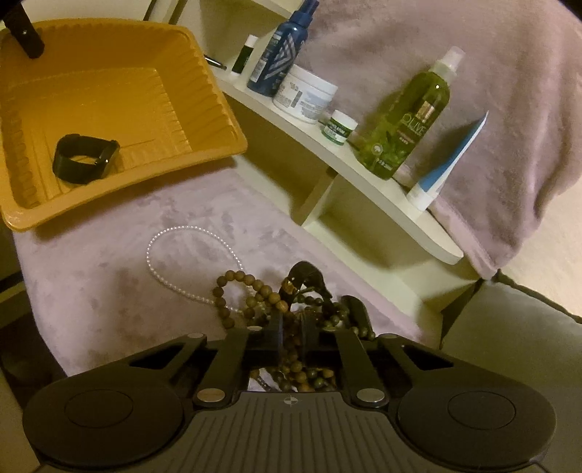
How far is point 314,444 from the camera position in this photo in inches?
1.62

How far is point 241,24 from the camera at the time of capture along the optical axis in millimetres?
330

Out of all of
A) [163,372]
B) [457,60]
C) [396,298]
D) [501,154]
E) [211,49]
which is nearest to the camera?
[163,372]

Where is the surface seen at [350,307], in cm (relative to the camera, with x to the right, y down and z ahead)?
(5.7, 5.2, 24.4)

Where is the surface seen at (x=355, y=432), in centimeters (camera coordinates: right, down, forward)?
(1.3, 3.6, 4.4)

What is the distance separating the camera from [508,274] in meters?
0.286

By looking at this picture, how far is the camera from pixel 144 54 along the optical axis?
0.249 m

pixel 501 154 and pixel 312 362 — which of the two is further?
pixel 501 154

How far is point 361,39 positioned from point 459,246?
0.938 feet

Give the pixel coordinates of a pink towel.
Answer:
(455, 109)

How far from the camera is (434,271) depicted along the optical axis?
0.337 m

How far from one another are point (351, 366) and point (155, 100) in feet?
1.226

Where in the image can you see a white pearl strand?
(182, 255)

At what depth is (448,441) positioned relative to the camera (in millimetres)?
36

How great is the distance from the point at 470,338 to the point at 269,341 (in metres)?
0.252

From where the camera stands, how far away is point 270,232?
0.929 feet

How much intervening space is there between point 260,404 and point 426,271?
353 millimetres

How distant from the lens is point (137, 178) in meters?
0.184

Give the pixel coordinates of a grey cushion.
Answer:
(517, 338)

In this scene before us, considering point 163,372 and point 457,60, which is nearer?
point 163,372
